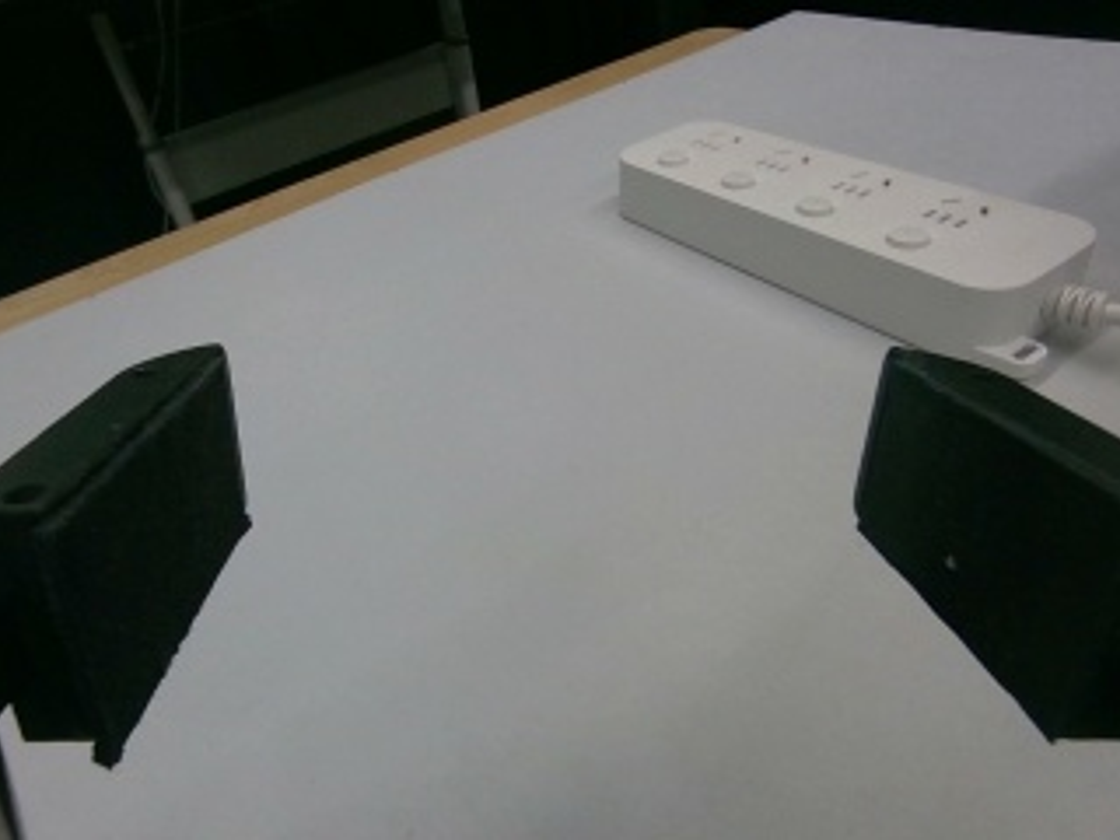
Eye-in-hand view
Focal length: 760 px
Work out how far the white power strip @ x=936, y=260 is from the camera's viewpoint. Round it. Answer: Approximately 27 centimeters.
